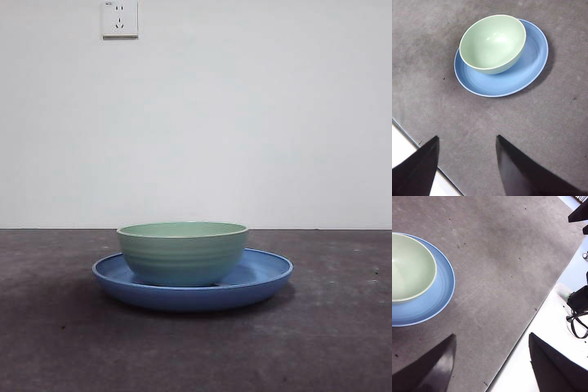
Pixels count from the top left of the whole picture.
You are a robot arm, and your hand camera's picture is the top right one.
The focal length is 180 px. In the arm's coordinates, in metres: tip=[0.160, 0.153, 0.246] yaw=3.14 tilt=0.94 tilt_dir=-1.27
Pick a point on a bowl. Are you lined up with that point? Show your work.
Bowl: at (493, 43)
Going straight down, the gripper lands at: (516, 177)
Gap right in the image ≈ -0.013 m
Gap up in the image ≈ 0.279 m
Image right, in the arm's axes = (cos(yaw), sin(yaw)) = (cos(3.14), sin(3.14)) = (-1.000, 0.002)
Image up, in the arm's axes = (-sin(yaw), cos(yaw)) = (-0.002, -1.000)
Move = gap right × image right + gap up × image up = -0.013 × (-1.000, 0.002) + 0.279 × (-0.002, -1.000) = (0.012, -0.279) m
Target = tip + move = (0.160, 0.153) + (0.012, -0.279) = (0.172, -0.126) m
Distance to move = √(0.012² + (-0.279)²) = 0.279 m
Lined up (within 0.02 m)? 0.279 ≥ 0.02, so no
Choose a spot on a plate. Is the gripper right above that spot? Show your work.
Plate: at (529, 66)
Going straight down, the gripper lands at: (516, 177)
Gap right in the image ≈ 0.054 m
Gap up in the image ≈ 0.208 m
Image right, in the arm's axes = (cos(yaw), sin(yaw)) = (cos(3.14), sin(3.14)) = (-1.000, 0.002)
Image up, in the arm's axes = (-sin(yaw), cos(yaw)) = (-0.002, -1.000)
Move = gap right × image right + gap up × image up = 0.054 × (-1.000, 0.002) + 0.208 × (-0.002, -1.000) = (-0.054, -0.208) m
Target = tip + move = (0.160, 0.153) + (-0.054, -0.208) = (0.106, -0.055) m
Distance to move = √((-0.054)² + (-0.208)²) = 0.215 m
Lined up (within 0.02 m)? 0.215 ≥ 0.02, so no
